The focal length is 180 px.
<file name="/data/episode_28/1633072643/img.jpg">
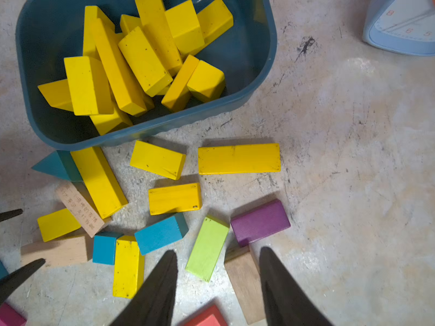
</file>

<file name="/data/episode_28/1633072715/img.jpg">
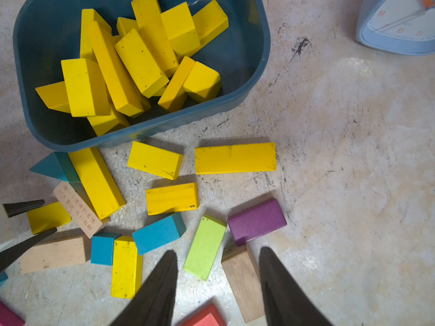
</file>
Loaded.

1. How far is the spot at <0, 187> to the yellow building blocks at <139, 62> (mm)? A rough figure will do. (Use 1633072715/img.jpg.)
roughly 264 mm
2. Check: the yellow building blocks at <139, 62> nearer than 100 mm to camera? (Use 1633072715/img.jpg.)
no
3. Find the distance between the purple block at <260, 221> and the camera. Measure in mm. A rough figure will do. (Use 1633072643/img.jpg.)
roughly 199 mm
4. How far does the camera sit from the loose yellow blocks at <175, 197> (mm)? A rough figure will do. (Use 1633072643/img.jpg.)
roughly 209 mm
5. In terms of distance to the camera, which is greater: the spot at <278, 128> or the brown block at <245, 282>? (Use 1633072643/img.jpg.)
the spot at <278, 128>
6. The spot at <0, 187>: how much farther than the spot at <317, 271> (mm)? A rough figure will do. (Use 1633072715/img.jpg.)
roughly 46 mm
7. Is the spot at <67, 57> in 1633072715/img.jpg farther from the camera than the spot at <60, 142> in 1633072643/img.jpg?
yes
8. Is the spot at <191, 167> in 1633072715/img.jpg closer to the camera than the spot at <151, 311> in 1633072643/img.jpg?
no
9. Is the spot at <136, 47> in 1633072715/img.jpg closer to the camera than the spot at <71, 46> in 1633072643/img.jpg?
yes
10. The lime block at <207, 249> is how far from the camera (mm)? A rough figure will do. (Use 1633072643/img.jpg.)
roughly 203 mm
